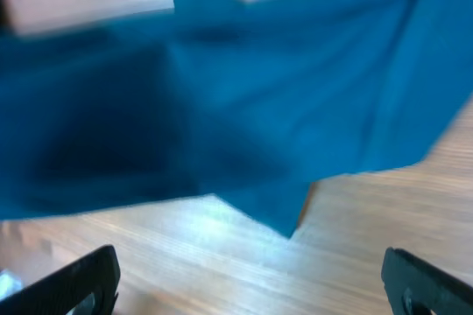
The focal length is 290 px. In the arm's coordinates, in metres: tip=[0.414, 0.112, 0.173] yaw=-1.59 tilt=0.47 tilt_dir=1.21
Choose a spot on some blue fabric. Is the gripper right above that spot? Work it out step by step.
Blue fabric: at (235, 100)
Going straight down, the gripper lands at: (344, 148)
Offset right in the image ≈ -0.108 m
Offset up in the image ≈ 0.037 m
Image right, in the arm's axes = (cos(yaw), sin(yaw)) = (cos(-1.59), sin(-1.59)) = (-0.019, -1.000)
Image up, in the arm's axes = (-sin(yaw), cos(yaw)) = (1.000, -0.019)
Move = offset right * image right + offset up * image up = -0.108 * (-0.019, -1.000) + 0.037 * (1.000, -0.019) = (0.039, 0.107) m
New position = tip + move = (0.414, 0.112) + (0.039, 0.107) = (0.453, 0.219) m
Length of the move = sqrt(0.039^2 + 0.107^2) = 0.114 m
Lined up (within 0.02 m)? 0.114 >= 0.02, so no
